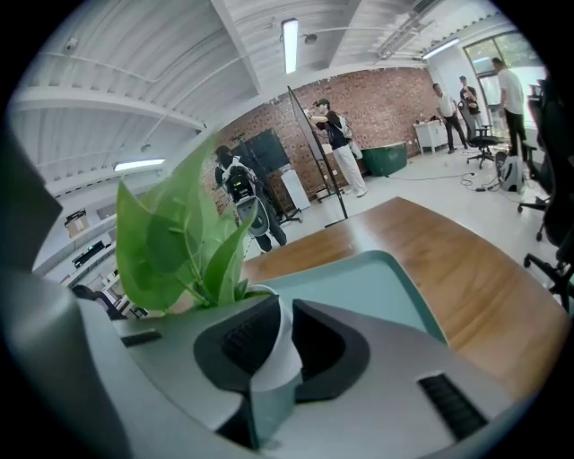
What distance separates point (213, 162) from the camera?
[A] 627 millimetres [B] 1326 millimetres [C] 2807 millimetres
[C] 2807 millimetres

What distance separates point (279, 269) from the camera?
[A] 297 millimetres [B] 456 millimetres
[A] 297 millimetres

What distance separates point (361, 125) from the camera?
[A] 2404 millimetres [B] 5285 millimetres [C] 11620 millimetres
[A] 2404 millimetres

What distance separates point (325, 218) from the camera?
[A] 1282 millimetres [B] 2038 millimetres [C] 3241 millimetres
[B] 2038 millimetres

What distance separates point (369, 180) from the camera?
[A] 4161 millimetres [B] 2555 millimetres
[B] 2555 millimetres

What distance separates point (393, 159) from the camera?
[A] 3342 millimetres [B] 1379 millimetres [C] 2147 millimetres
[C] 2147 millimetres

